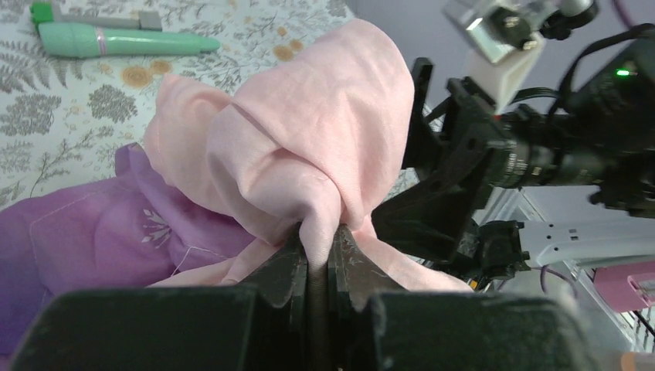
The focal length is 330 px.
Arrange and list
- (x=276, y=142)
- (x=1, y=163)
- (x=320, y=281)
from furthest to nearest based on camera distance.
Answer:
(x=1, y=163)
(x=276, y=142)
(x=320, y=281)

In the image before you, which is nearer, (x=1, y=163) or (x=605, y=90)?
(x=605, y=90)

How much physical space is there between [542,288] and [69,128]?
89.6 cm

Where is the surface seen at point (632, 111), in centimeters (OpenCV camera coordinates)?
(17.5, -4.5, 19.0)

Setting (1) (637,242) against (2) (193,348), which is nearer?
(2) (193,348)

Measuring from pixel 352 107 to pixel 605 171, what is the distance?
23.4cm

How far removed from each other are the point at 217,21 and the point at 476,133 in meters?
0.574

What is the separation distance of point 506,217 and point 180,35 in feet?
2.415

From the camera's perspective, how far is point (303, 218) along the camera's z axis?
112 mm

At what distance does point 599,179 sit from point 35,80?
2.106 ft

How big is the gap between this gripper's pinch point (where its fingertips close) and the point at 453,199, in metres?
0.101

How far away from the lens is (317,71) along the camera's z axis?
0.126 meters

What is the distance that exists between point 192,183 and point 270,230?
0.051 meters

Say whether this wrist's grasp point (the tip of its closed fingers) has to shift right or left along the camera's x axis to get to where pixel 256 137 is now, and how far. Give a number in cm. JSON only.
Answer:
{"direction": "left", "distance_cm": 2.3}

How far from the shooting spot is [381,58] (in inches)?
5.35

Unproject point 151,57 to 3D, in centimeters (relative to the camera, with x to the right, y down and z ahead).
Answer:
(-28.0, -20.8, 51.9)

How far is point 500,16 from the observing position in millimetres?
184

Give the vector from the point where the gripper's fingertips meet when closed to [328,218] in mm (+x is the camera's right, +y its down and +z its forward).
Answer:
(2, -9, -41)

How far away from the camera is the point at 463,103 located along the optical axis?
0.224 m

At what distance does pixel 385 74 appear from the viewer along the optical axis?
13.3cm

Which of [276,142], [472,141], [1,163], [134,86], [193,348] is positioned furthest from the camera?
[134,86]

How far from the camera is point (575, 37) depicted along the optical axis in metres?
0.588

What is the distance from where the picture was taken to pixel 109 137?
45.1 centimetres

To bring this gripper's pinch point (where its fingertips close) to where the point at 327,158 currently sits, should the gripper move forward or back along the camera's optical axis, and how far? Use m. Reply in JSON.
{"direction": "back", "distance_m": 0.035}

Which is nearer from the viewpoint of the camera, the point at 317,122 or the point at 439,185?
the point at 317,122

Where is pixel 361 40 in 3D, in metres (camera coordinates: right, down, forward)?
(0.014, -0.062, 0.139)

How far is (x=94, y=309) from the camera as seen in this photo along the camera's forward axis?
32 millimetres
